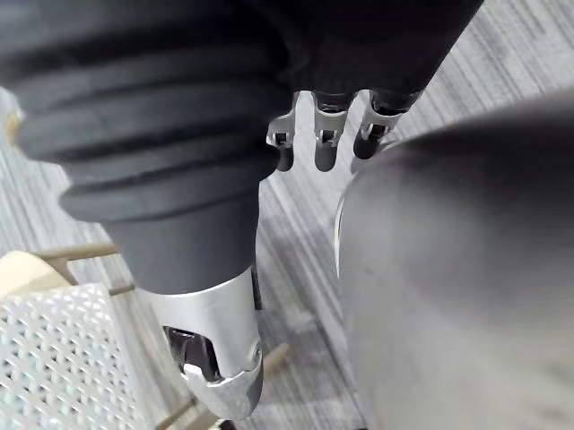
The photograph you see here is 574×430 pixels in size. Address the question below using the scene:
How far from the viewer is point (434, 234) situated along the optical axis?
9.1 centimetres

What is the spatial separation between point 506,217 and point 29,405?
0.354 metres

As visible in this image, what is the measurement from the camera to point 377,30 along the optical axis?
2.56 inches

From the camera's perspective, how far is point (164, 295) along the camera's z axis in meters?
0.061

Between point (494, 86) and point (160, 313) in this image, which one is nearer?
point (160, 313)

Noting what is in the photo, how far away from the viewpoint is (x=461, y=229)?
8.4 centimetres

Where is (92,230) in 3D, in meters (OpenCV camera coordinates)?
(-0.645, 0.019, 0.944)

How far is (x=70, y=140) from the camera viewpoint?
46 millimetres

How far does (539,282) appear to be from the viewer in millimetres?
69

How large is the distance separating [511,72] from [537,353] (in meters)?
0.587

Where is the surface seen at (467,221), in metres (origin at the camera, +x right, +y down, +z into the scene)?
(0.057, -0.001, 0.084)

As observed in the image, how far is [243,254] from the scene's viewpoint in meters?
0.063

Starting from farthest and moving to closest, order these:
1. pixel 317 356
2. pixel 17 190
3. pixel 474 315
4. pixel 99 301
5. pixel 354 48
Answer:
pixel 17 190 > pixel 317 356 > pixel 99 301 > pixel 474 315 > pixel 354 48

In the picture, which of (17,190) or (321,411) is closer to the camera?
(321,411)

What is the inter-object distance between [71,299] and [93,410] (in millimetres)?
116

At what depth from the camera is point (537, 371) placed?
0.100m

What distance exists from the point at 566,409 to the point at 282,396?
720mm

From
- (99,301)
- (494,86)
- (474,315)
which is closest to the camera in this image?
(474,315)

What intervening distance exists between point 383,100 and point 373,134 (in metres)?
0.045

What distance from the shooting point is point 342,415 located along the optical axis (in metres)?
0.644

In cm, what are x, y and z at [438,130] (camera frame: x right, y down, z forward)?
(8.1, -4.9, 14.0)

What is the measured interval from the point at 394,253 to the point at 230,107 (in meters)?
0.082
